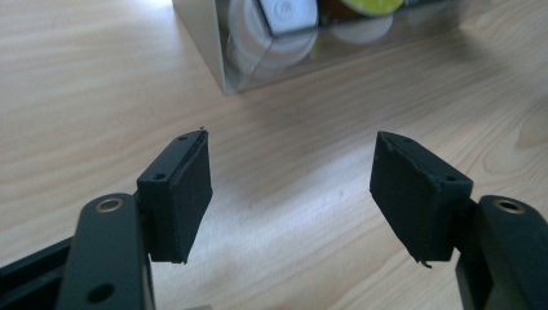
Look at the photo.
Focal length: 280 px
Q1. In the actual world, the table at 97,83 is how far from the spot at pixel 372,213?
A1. roughly 20.5 cm

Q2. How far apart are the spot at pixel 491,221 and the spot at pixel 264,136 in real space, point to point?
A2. roughly 14.1 cm

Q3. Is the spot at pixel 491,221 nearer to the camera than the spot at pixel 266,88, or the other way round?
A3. the spot at pixel 491,221

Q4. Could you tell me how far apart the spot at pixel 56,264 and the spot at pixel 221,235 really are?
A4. roughly 9.3 cm

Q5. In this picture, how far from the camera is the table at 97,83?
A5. roughly 19.6 cm

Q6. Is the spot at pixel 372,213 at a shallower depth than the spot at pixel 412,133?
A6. yes

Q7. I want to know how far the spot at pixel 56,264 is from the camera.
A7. roughly 6.4 cm

